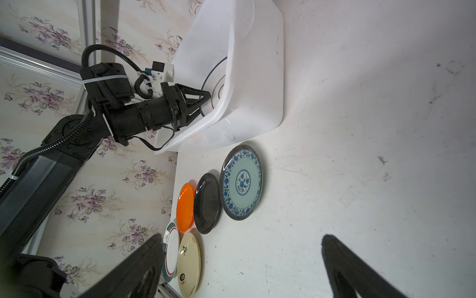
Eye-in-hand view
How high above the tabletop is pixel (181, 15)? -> ~16.2 cm
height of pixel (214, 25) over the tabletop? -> ~10.1 cm
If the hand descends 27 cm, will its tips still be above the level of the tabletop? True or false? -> false
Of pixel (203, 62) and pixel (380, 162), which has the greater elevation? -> pixel (203, 62)
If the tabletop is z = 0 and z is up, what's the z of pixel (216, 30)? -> ~9.0 cm
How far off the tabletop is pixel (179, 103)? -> ~15.4 cm
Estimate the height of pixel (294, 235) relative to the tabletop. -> ~0.0 cm
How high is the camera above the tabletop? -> ~24.5 cm
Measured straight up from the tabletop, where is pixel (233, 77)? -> ~13.7 cm
